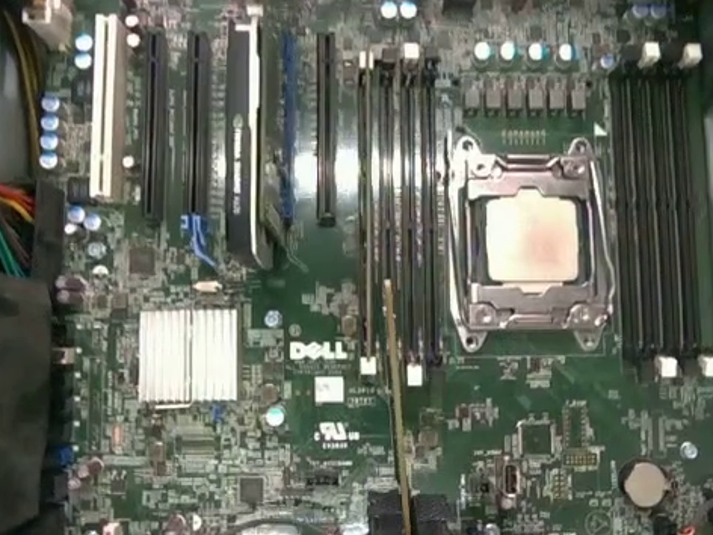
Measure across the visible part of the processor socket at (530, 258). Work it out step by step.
Real span ≈ 8.2 cm
Opposite edges: (528, 154), (532, 328)
Apparent span = √((532 - 528)² + (328 - 154)²) = 174 px
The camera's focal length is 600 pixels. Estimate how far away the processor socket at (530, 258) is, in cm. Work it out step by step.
Distance = focal length · real span / apparent span = 600 · 8.2 / 174 = 28.3 cm
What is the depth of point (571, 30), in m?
0.296
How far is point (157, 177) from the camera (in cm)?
28.0
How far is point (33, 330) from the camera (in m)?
0.238
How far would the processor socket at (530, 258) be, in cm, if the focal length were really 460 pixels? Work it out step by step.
Distance = focal length · real span / apparent span = 460 · 8.2 / 174 = 21.7 cm
